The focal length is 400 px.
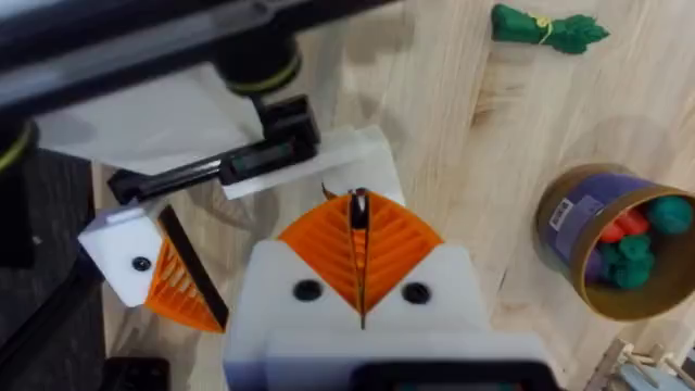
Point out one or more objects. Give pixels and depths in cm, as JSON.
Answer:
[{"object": "white holder", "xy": [348, 152], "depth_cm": 19.7}, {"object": "green vegetable", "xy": [543, 26], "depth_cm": 35.3}, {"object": "bucket", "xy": [608, 244], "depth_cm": 41.6}]

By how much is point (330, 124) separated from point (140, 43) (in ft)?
1.057

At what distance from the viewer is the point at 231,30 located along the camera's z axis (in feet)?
0.219

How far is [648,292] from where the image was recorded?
413 millimetres

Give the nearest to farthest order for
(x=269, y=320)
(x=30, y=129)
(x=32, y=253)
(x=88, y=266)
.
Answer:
(x=30, y=129) → (x=269, y=320) → (x=88, y=266) → (x=32, y=253)

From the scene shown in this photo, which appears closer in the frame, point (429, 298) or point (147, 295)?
point (429, 298)

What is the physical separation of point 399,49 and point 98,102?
0.302 metres

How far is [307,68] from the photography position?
0.363 m

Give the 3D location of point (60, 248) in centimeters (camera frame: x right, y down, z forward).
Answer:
(-94.6, 19.1, 128.4)

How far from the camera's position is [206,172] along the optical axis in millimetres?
192

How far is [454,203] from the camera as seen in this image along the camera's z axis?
43.1 cm

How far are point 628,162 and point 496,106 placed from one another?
0.575 ft

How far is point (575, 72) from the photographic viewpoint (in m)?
0.394

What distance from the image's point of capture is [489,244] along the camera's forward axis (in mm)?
456

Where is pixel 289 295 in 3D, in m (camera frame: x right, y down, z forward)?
(-0.020, 0.034, 0.126)

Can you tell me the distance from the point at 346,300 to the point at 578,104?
0.385 m

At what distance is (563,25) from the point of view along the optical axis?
362 mm

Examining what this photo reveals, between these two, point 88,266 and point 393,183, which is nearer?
point 393,183
